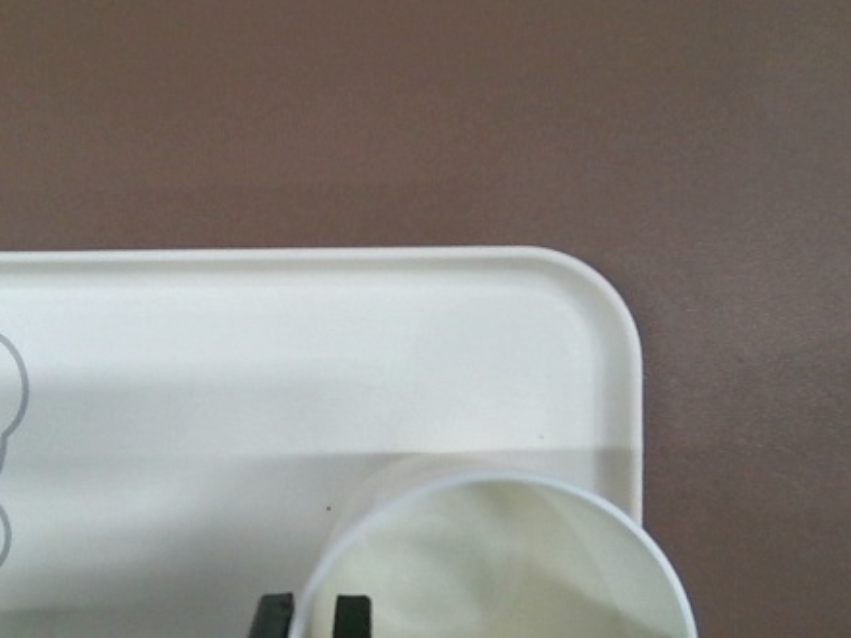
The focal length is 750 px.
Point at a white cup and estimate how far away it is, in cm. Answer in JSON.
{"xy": [509, 582], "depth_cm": 20.8}
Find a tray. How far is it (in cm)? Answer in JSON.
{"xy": [41, 470], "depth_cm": 22.9}
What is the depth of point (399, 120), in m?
0.23
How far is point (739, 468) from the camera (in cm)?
21.9
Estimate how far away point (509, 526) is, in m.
0.21
